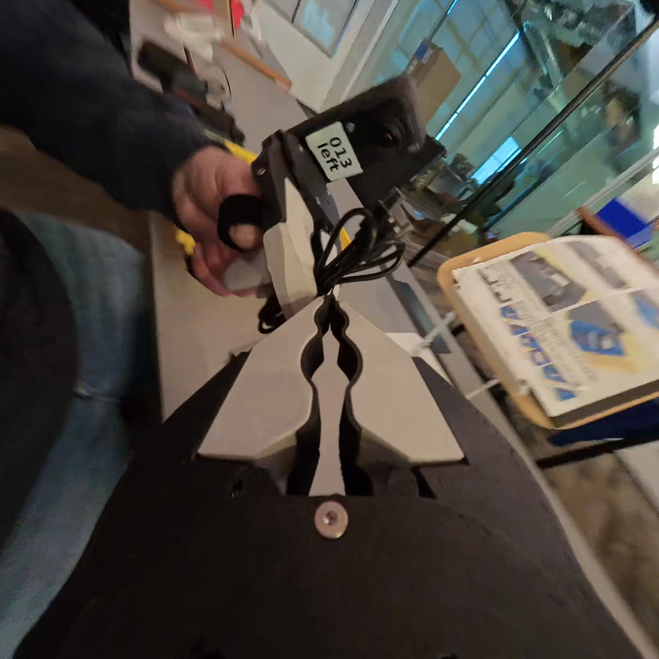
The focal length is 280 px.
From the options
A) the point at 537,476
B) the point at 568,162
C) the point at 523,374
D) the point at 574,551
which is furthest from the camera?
the point at 568,162

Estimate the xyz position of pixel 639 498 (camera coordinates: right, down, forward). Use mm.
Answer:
(3409, 1856, 3036)

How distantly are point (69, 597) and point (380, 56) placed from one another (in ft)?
19.647

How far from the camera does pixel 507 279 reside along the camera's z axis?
50.7cm

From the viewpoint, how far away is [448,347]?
76.7 centimetres

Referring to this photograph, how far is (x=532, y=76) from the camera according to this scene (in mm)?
4759

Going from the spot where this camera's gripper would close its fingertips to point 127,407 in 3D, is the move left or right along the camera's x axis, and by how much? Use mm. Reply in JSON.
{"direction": "left", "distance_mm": 234}

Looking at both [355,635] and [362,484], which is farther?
[362,484]

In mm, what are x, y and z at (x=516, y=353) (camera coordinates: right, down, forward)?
(301, 39, 444)

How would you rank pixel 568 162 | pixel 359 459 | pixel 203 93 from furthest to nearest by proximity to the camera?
pixel 568 162, pixel 203 93, pixel 359 459

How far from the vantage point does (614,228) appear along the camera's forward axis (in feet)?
4.421

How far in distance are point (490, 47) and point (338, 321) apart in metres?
7.108

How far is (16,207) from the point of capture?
1030 mm

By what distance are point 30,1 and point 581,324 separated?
726mm

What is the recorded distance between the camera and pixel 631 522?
8.347 feet

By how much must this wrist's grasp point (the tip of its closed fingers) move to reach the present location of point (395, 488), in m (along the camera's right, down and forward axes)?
(0.013, 0.048, -0.095)

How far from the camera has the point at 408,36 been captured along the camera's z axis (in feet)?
13.718

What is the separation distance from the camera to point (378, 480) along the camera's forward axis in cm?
7.3

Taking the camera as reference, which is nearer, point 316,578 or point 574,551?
point 316,578

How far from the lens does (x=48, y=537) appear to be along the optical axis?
218mm

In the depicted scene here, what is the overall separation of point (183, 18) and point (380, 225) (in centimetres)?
166.0

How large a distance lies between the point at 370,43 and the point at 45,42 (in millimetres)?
5536

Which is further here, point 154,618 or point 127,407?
point 127,407

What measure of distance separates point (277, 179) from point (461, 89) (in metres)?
6.793

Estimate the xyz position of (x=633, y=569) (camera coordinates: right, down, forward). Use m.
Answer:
(2.287, 1.807, 2.078)

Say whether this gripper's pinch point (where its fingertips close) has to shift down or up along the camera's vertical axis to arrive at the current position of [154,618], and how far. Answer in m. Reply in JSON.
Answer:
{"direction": "down", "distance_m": 0.056}

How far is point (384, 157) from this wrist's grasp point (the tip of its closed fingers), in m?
0.126
